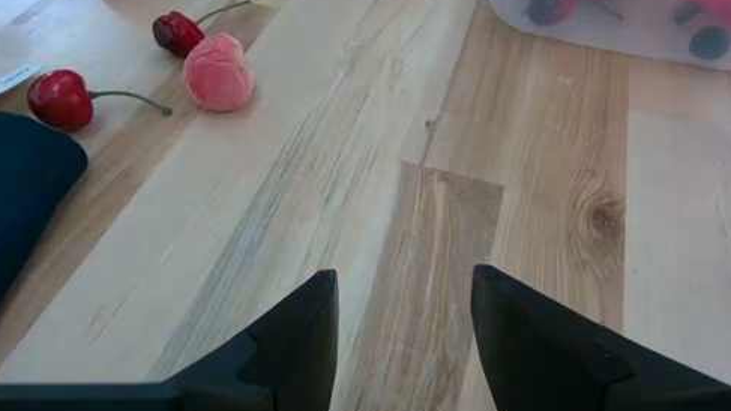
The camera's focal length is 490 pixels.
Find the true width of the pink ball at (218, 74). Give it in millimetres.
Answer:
26
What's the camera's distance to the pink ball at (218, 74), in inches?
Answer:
7.7
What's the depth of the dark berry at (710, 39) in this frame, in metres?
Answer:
0.216
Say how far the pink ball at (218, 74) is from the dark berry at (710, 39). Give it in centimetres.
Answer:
21.7
